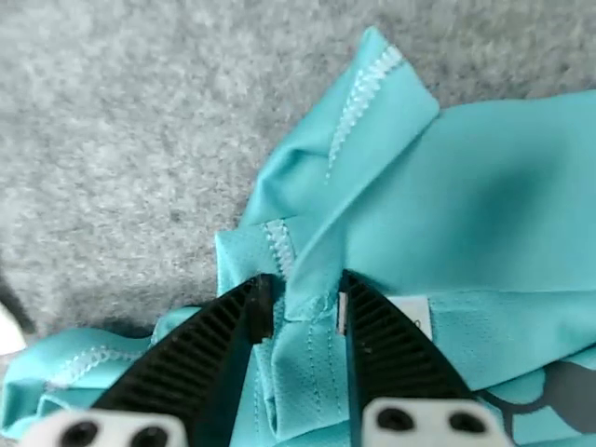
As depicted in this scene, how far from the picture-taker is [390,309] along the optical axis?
106 millimetres

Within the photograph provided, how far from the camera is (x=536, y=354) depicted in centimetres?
11.3

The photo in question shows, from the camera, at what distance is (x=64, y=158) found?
0.370 ft

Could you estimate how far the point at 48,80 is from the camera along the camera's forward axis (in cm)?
10.4

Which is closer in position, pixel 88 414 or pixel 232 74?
pixel 88 414

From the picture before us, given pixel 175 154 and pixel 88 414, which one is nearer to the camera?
pixel 88 414

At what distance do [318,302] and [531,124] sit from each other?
2.77 inches

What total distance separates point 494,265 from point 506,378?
0.031 metres

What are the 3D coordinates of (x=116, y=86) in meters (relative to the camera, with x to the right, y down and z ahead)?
(-0.042, -0.033, 0.105)

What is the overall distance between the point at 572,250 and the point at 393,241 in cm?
4.4

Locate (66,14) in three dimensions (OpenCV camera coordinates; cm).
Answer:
(-5.1, -4.7, 9.8)

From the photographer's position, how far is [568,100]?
0.103m

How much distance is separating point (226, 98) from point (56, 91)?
0.138 ft

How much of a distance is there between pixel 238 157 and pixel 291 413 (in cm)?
7.1

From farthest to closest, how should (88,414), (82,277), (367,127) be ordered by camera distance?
(82,277), (367,127), (88,414)

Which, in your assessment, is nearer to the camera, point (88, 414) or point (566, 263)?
point (88, 414)

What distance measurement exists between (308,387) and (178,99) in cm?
8.5

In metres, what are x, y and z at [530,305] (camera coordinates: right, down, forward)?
(0.064, 0.023, 0.112)

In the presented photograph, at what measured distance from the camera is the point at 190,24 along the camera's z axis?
0.100 metres

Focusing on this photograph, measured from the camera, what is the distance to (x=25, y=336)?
0.457 ft

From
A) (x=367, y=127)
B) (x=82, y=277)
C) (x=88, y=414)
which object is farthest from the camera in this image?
(x=82, y=277)

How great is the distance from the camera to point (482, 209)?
10.8cm

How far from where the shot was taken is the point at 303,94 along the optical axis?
0.107 metres
